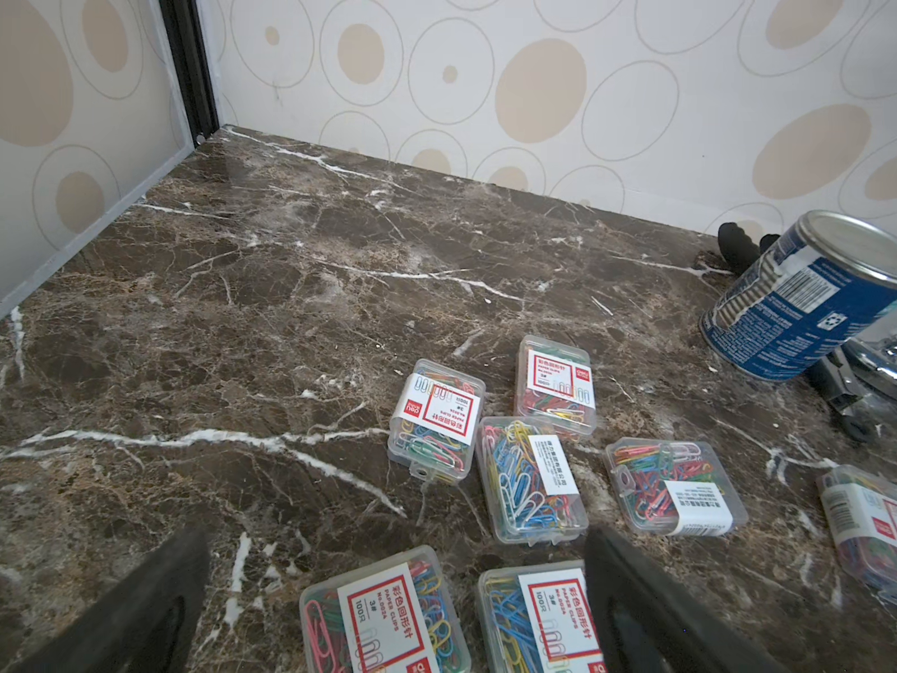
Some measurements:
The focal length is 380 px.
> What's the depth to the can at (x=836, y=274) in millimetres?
274 mm
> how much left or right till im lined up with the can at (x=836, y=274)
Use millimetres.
324 mm right
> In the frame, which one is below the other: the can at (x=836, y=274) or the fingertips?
the fingertips
